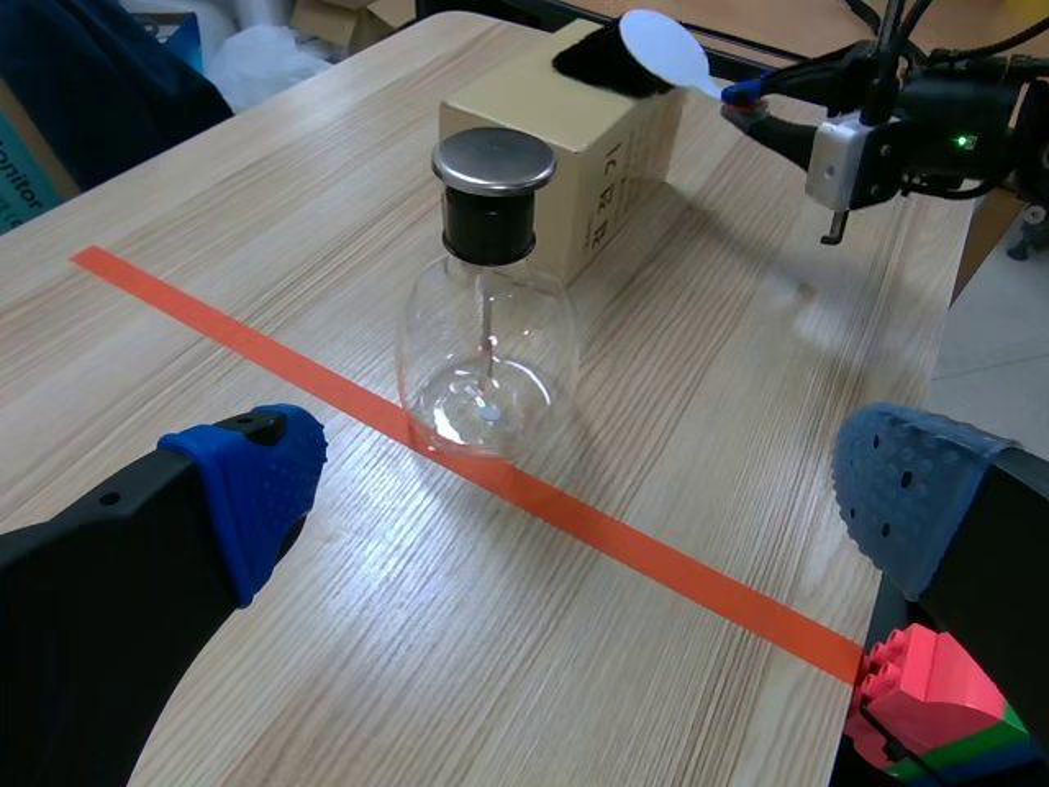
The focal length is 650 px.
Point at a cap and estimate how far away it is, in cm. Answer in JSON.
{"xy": [494, 171], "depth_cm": 24.6}
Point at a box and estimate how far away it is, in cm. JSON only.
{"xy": [610, 140], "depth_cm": 38.6}
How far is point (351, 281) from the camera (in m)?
0.431
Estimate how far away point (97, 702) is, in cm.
6.7
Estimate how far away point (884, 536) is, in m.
0.099
